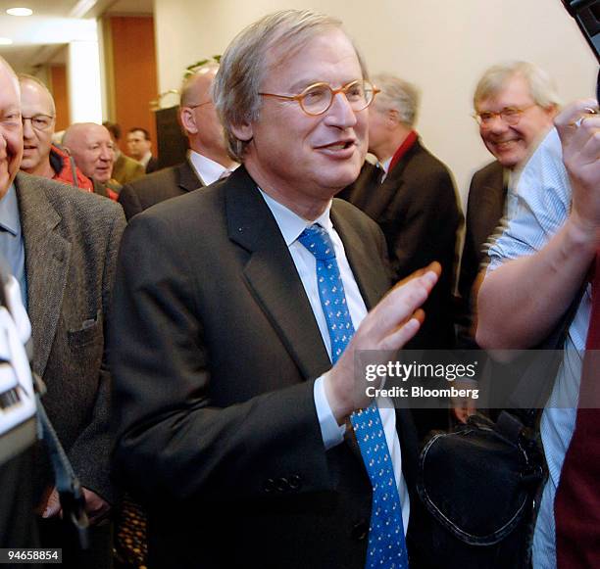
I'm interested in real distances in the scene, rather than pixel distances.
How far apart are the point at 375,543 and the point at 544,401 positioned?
0.45 metres

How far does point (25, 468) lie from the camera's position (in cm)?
72

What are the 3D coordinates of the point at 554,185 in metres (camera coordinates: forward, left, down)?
(1.10, -0.38, -0.15)

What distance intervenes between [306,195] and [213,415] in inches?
19.1

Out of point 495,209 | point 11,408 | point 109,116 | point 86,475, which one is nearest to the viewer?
point 11,408

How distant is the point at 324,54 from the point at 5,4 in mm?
10154

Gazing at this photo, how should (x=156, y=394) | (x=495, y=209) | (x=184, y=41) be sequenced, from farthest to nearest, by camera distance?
1. (x=184, y=41)
2. (x=495, y=209)
3. (x=156, y=394)

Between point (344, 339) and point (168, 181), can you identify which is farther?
point (168, 181)

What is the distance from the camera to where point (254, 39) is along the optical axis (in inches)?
54.9

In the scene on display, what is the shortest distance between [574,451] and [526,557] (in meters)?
0.21

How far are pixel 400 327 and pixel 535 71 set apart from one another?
6.99ft

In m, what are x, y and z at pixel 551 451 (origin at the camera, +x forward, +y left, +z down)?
(1.12, -0.38, 0.25)

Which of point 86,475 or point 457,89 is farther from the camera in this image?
point 457,89

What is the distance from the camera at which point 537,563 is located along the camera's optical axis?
112 centimetres

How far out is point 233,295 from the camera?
4.21 feet

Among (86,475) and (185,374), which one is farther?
(86,475)

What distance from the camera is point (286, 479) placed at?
115cm

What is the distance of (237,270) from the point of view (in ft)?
4.31

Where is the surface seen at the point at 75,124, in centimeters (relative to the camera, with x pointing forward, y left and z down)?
(557, 169, -120)

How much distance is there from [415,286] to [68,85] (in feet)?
46.3

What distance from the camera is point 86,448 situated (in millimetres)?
1640

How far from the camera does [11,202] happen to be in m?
1.67

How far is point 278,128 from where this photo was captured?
4.67 feet
